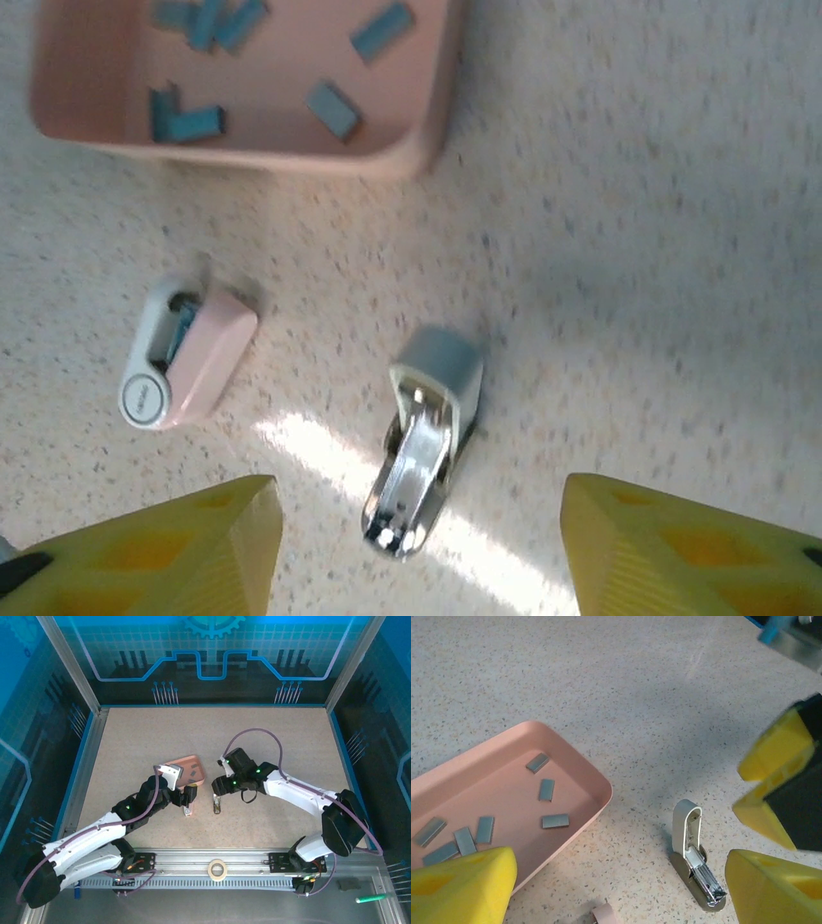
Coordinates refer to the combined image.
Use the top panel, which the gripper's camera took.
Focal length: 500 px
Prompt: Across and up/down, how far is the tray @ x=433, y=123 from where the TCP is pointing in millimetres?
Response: right by 5 millimeters / up by 54 millimeters

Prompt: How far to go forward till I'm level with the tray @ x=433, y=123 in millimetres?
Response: around 114 millimeters

